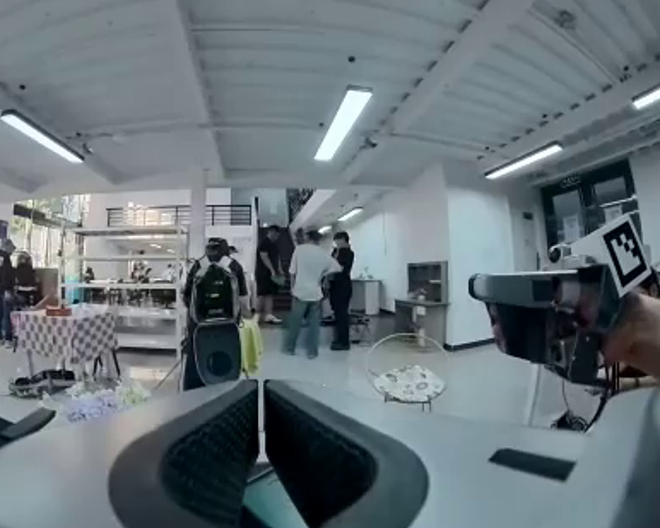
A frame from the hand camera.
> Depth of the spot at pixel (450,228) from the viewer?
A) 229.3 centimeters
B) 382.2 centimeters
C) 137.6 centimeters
B
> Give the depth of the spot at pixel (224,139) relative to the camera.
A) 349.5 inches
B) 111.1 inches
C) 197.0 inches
B
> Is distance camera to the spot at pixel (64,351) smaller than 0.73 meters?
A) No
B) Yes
A
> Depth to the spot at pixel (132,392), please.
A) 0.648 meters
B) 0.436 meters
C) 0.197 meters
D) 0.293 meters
D
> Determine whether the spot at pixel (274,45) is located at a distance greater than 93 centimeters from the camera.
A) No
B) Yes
B
